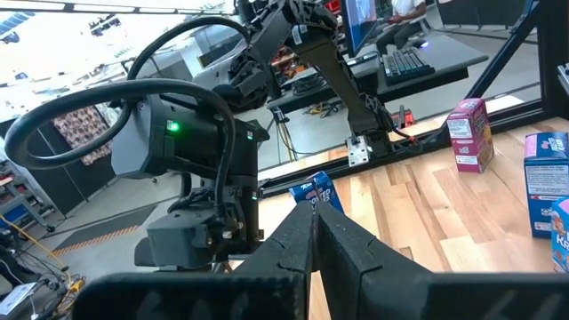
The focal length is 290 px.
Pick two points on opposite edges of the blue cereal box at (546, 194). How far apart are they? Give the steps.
Real size ≈ 13.7 cm
Endpoints: (546, 132), (546, 237)
Size in the image = 237 - 132 = 105 px
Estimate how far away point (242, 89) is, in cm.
26.9
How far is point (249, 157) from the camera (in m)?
0.278
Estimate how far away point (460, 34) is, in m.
5.197
